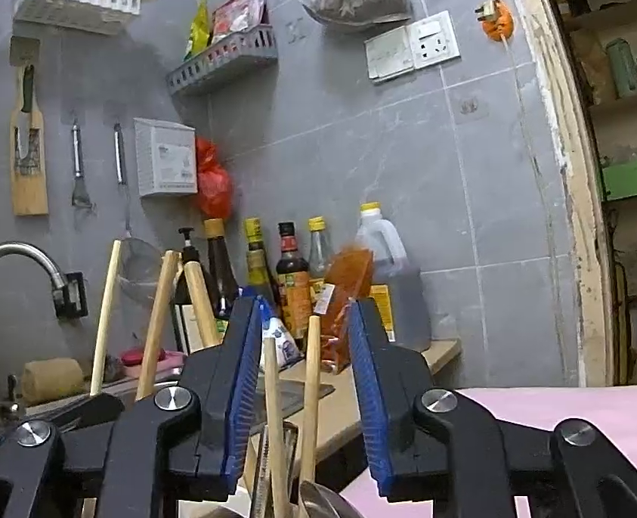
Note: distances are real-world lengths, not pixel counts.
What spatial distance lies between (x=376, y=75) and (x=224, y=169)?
1.438ft

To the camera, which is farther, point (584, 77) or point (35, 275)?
point (584, 77)

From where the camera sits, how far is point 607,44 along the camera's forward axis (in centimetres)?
152.7

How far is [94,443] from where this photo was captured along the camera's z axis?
7.8 centimetres

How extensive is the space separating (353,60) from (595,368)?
26.98 inches

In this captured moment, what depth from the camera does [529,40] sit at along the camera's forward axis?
0.62 m

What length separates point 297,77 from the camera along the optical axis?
0.88 m

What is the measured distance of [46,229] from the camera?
73.4 cm

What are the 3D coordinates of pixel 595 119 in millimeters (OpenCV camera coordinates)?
(1169, -536, 1636)

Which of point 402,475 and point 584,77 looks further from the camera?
point 584,77

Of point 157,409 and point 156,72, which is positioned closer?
point 157,409

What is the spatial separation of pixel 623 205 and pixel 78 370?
1862mm

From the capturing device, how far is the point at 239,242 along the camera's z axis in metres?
1.02

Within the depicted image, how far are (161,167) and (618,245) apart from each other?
168.0 centimetres

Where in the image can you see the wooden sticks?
[312,442]

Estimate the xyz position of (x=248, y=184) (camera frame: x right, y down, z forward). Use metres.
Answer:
(-0.154, -0.161, 1.002)

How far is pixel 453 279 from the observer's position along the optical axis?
749 millimetres

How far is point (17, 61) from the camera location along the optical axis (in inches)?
26.82
